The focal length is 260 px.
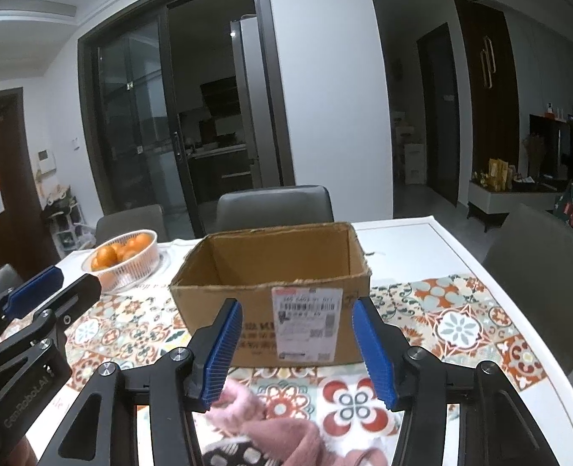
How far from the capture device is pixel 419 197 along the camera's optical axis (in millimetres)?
2879

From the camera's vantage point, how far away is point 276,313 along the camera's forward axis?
10.97 inches

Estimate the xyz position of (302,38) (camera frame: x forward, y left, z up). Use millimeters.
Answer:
(1151, -78, 1072)

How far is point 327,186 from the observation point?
1.503m

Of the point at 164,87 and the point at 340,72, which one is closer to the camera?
the point at 340,72

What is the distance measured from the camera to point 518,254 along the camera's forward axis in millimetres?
388

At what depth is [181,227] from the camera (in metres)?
1.865

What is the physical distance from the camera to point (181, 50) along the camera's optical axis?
271.1cm

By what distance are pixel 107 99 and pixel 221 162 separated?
79.54 inches

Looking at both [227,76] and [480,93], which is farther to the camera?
[227,76]

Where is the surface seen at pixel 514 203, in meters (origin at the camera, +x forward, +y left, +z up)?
(1.678, -2.051, 0.271)

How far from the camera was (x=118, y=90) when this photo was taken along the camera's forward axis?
142.5 cm

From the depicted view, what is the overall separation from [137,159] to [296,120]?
3.917 ft

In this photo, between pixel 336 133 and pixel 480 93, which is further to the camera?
pixel 480 93

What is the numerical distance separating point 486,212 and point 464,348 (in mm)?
2173

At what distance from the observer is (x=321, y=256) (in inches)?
15.90

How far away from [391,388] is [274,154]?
158.5cm

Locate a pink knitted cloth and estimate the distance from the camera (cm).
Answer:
(289, 438), 19.4 cm
